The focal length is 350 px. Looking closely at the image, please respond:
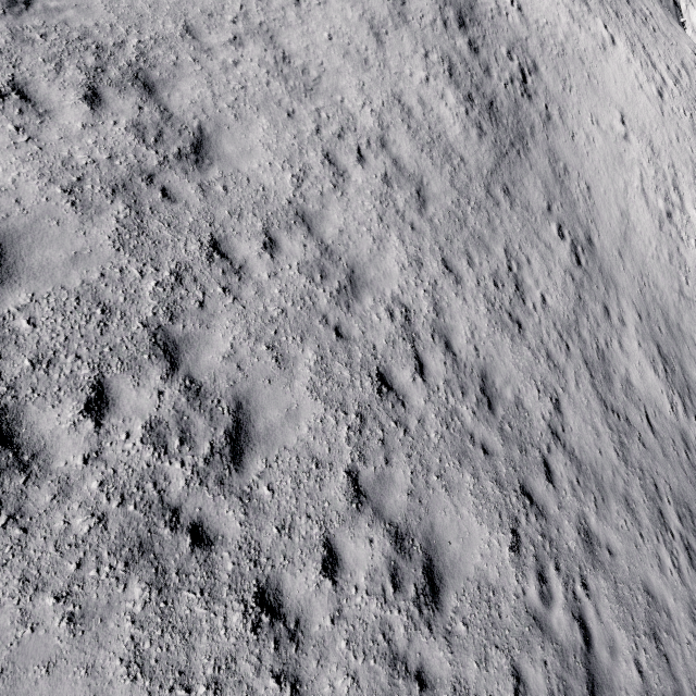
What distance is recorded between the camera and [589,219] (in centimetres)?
1429

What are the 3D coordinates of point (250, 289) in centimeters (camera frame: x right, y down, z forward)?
(-183, -109, 654)

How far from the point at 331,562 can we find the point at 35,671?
11.5 feet

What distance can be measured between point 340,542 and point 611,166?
2079cm

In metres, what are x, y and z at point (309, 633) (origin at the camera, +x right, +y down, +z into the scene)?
(-0.55, 4.04, 4.92)

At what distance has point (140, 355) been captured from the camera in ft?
17.4

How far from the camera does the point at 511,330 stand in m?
9.67

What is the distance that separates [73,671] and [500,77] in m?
20.2

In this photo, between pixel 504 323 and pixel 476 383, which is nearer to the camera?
pixel 476 383

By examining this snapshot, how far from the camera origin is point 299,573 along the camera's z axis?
5.15 metres

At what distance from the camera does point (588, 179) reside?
50.1ft

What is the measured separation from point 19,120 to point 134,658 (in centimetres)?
815

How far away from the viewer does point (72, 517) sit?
429 cm

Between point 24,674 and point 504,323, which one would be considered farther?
point 504,323

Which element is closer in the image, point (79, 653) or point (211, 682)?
point (79, 653)

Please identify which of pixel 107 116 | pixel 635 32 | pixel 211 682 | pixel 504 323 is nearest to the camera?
pixel 211 682

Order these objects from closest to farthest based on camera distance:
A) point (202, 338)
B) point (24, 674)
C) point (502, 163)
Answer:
point (24, 674) → point (202, 338) → point (502, 163)

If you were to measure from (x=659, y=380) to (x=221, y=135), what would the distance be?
16.0m

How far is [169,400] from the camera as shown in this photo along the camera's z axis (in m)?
5.25

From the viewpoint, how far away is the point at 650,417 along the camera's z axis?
11.4 m

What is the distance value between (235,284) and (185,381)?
6.62 ft

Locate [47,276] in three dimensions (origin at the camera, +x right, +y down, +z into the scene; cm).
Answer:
(-443, -105, 512)

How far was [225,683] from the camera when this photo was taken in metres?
4.33
